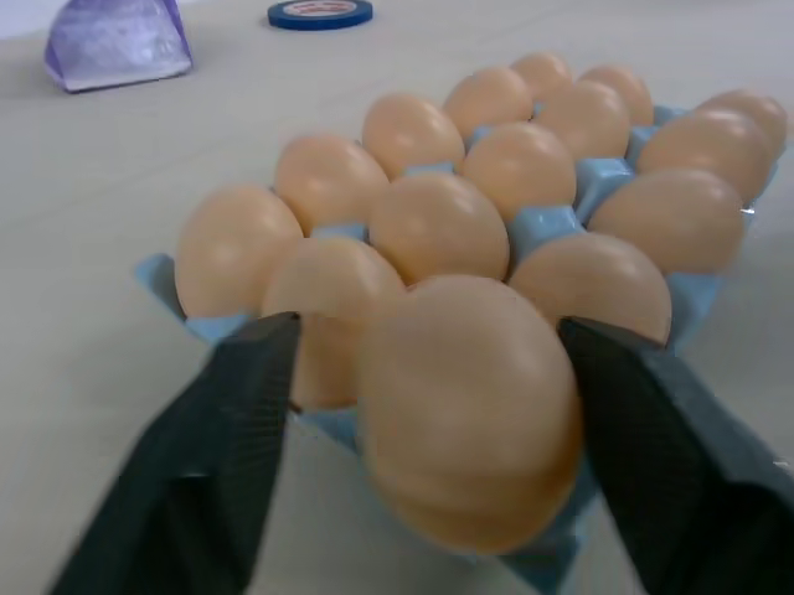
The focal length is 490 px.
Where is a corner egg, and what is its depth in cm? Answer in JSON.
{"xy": [470, 408], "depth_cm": 7.5}
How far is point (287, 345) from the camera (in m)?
0.089
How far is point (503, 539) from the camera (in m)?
0.078
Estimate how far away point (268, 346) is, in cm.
7.9
